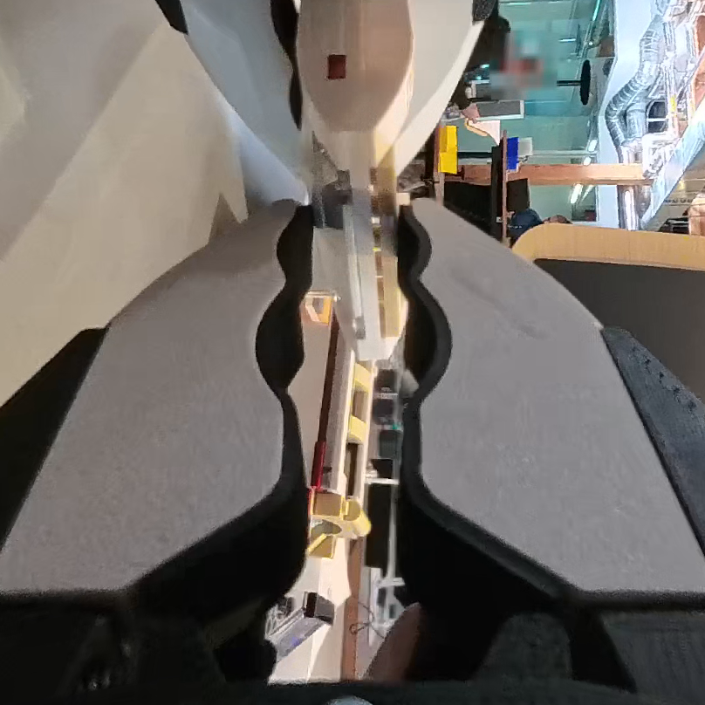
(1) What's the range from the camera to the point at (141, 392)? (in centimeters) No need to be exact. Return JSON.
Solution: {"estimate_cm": 9}
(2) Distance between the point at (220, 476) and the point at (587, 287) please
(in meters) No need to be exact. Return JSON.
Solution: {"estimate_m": 0.61}
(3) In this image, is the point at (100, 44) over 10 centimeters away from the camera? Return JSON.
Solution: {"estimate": true}
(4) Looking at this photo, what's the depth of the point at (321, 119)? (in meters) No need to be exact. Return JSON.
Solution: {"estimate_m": 0.11}
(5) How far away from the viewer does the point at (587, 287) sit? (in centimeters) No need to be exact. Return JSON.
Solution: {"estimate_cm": 64}
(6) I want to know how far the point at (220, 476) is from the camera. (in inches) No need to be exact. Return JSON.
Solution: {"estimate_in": 3}
